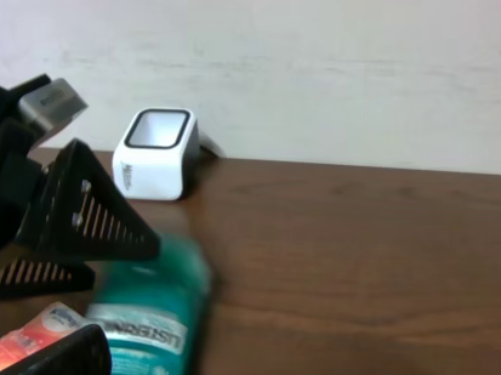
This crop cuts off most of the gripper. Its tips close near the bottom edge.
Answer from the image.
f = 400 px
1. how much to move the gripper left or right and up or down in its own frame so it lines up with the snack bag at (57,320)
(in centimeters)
It's 17.6 centimeters left and 11.4 centimeters down in the gripper's frame.
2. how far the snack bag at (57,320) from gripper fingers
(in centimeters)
Around 25.8 centimeters to the snack bag at (57,320).
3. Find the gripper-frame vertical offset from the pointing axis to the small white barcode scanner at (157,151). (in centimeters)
Go 5.4 centimeters down.
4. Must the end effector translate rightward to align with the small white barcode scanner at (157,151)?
no
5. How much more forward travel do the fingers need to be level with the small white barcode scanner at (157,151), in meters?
0.394 meters from the fingertips.
